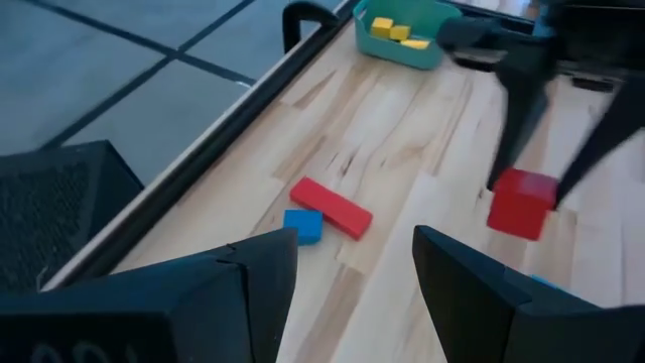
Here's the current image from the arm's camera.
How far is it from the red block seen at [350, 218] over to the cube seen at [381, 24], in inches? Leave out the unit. 14.0
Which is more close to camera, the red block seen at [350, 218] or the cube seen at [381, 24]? red block
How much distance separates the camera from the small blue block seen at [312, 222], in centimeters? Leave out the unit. 33.2
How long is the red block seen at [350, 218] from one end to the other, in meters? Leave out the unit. 0.091
